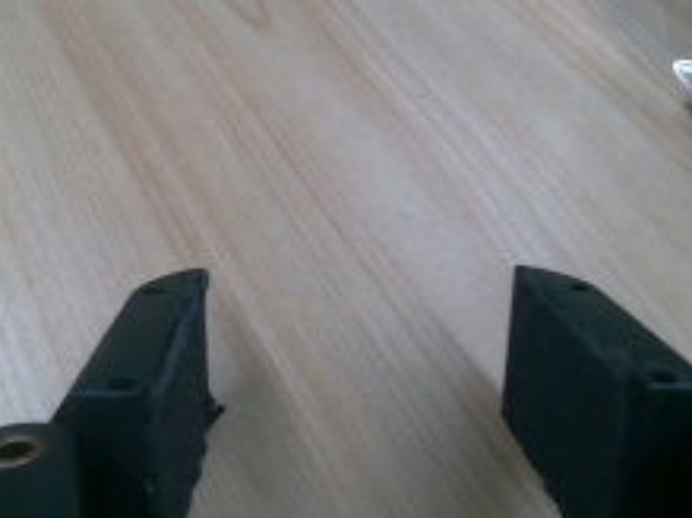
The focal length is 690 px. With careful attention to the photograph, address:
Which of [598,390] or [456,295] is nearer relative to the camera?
[598,390]

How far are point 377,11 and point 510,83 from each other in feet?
0.11

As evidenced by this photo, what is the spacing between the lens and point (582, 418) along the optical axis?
0.238 feet

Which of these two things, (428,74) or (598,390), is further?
(428,74)

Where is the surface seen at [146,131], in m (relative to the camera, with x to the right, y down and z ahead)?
(-0.039, -0.025, 0.133)

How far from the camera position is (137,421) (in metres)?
0.06

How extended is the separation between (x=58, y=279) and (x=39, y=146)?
0.101 feet

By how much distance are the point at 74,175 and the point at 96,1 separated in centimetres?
5.1

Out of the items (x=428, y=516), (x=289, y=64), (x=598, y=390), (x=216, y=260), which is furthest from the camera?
(x=289, y=64)

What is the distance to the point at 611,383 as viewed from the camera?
0.221 feet

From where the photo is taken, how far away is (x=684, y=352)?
0.11 m

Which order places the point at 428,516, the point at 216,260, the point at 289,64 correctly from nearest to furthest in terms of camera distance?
the point at 428,516 → the point at 216,260 → the point at 289,64

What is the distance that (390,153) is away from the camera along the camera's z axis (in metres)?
0.13

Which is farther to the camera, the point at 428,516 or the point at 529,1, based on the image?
the point at 529,1

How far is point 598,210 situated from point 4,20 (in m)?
0.13

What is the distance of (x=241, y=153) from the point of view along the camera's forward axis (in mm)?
132

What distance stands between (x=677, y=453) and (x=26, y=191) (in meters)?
0.11

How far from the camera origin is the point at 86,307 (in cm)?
11.2

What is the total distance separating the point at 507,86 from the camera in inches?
5.65

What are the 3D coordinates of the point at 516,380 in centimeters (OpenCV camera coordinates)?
(2.1, 1.5, 8.8)

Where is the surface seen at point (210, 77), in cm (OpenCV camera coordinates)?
(-2.8, -3.8, 14.1)

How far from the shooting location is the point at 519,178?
131mm
